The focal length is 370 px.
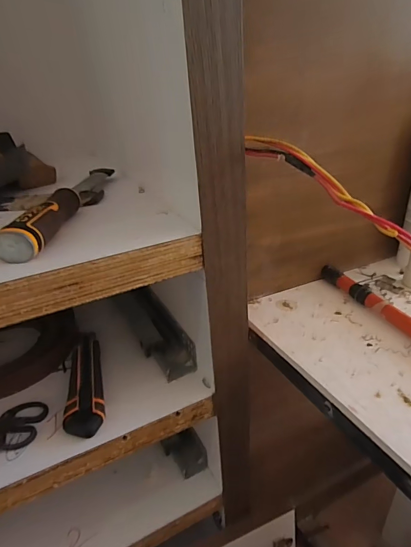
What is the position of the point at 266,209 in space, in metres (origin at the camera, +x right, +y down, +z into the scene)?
(0.081, -0.083, 0.487)

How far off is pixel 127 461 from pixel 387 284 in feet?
1.666

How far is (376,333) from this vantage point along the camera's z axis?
0.446 metres

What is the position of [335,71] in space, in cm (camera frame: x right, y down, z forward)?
(15.8, -24.1, 45.2)

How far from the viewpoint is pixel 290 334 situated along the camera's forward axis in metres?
0.455

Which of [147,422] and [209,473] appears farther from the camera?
[209,473]

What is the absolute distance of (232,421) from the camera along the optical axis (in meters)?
0.483

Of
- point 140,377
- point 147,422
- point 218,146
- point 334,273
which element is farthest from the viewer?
point 334,273

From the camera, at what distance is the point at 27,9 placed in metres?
0.643

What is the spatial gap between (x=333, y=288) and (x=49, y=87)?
60.3 centimetres

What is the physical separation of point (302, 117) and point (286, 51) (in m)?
0.071

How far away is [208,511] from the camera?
0.556 m

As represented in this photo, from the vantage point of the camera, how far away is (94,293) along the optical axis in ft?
1.083

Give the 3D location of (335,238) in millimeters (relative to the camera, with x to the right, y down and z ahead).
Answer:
(197, -51, 556)

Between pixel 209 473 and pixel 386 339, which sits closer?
pixel 386 339

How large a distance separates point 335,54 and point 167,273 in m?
0.332

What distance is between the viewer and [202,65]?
294mm

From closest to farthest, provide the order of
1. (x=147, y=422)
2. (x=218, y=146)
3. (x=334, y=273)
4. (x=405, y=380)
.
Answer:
(x=218, y=146) < (x=405, y=380) < (x=147, y=422) < (x=334, y=273)

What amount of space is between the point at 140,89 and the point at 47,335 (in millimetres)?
411

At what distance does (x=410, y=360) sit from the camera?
15.67 inches

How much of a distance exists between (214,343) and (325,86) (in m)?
0.334

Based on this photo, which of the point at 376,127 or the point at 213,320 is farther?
the point at 376,127

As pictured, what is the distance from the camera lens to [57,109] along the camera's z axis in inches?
27.29
